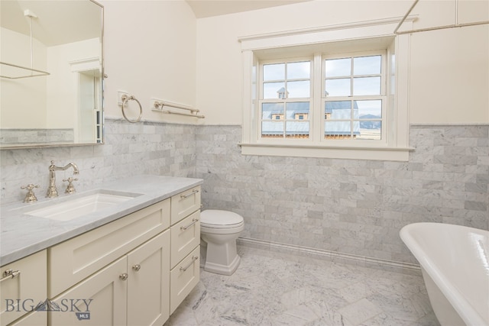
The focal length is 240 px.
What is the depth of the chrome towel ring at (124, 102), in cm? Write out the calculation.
Opposite edges: (132, 95), (132, 123)
Real span ≈ 21.0 cm
Apparent span = 123 − 95 = 28 px
Distance from the camera = focal length × real span ÷ apparent span = 240 × 21.0 ÷ 28 = 180.0 cm
